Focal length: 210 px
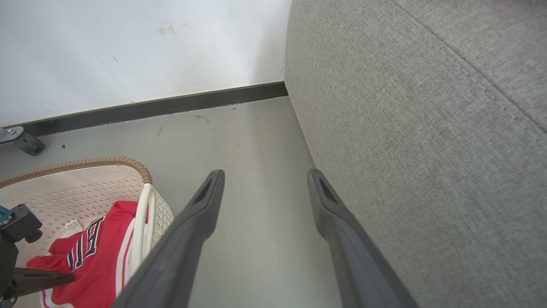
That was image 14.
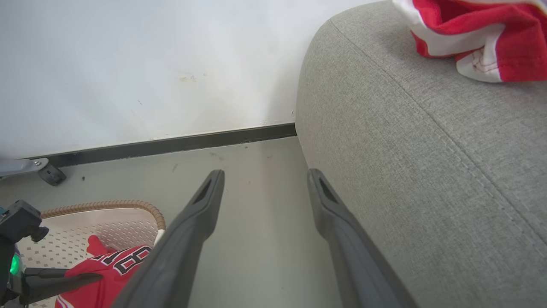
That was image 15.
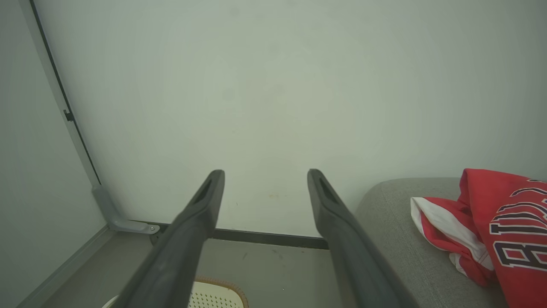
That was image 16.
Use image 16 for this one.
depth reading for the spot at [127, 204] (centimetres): 81.4
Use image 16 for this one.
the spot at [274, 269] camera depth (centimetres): 68.8
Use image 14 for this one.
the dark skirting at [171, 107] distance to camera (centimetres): 56.2
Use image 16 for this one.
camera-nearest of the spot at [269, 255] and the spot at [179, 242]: spot at [179, 242]
